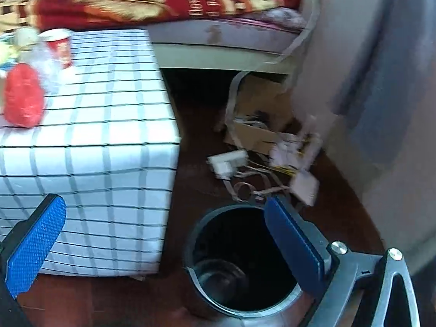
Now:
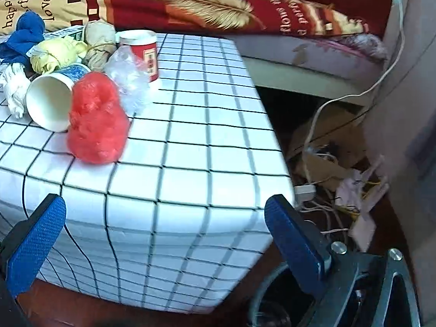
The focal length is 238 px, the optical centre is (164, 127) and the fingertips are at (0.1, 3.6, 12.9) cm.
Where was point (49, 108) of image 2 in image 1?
out of view
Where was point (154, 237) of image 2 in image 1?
[74, 182]
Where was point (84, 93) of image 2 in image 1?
[13, 77]
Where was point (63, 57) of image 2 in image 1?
out of view
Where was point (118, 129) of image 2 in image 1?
[38, 100]
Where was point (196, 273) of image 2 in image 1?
[123, 222]
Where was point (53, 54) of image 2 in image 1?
out of view
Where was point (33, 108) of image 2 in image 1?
out of view
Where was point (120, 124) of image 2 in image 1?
[39, 97]
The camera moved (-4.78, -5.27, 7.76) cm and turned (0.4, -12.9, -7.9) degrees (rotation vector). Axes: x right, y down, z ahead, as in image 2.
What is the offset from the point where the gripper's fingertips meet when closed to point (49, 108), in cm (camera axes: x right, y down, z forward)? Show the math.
Same point in image 1: out of view, so can't triangulate
Depth by eye: about 26.2 cm
Right of the camera: about -13.9 cm
Down from the camera: about -2.3 cm
From the fingertips = (right, down, depth) - fingertips = (-13.9, -2.3, 26.2) - (0.1, 3.6, 12.9) = (-14.0, -5.9, 13.3) cm
Between the fingers? no
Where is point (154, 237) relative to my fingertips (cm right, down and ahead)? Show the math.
Same point in image 1: (74, 182)
Lens distortion: too large to triangulate
Depth by eye: about 21.8 cm
Right of the camera: about -1.0 cm
Down from the camera: about 11.0 cm
From the fingertips = (right, down, depth) - fingertips = (-1.0, 11.0, 21.8) - (0.1, 3.6, 12.9) = (-1.1, 7.4, 8.9) cm
Between the fingers? no
